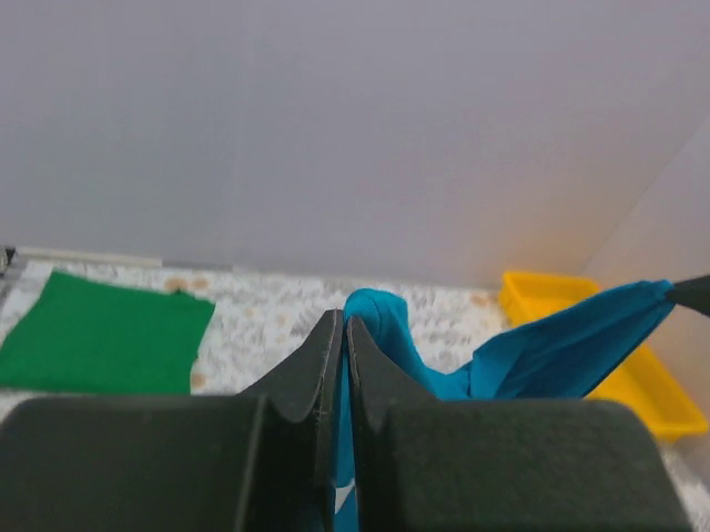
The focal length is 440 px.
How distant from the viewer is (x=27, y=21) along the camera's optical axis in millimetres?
531

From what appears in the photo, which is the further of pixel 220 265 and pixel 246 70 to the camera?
pixel 220 265

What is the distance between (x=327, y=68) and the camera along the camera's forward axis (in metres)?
0.63

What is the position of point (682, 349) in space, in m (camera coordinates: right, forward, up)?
(0.627, 0.800, -0.148)

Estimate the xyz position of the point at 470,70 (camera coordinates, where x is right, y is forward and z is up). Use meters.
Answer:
(0.191, 0.664, 0.307)

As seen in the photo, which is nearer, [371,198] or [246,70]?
[246,70]

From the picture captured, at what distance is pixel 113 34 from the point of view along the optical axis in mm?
556

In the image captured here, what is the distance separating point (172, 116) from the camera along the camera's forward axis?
0.64m

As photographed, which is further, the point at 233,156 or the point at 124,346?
the point at 233,156

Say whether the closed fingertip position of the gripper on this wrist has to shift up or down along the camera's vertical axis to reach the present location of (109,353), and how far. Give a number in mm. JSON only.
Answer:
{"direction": "down", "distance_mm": 99}

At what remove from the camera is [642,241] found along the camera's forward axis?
89.5cm

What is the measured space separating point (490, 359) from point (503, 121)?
0.44 m

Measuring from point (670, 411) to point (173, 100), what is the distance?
99.6cm

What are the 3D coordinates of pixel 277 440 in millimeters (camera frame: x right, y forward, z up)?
(-6, 40, -16)

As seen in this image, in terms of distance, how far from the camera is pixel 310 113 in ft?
2.20

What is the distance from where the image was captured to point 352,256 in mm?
882

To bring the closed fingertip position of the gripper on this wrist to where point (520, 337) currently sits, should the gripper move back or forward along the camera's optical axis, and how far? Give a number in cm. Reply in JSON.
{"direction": "forward", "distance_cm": 34.1}

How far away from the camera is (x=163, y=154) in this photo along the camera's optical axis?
0.68 meters

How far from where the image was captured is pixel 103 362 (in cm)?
59.6

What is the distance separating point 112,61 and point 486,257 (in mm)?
766

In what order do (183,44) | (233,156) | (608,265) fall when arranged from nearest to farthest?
(183,44) → (233,156) → (608,265)

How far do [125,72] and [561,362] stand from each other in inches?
26.19

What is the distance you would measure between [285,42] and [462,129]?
31.8 centimetres

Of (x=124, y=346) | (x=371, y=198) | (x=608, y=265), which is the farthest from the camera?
(x=608, y=265)

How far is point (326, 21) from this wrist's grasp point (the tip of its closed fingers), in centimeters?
56.5

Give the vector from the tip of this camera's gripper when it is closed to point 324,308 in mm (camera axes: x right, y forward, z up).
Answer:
(-39, 658, -53)

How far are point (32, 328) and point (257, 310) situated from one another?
32.9 centimetres
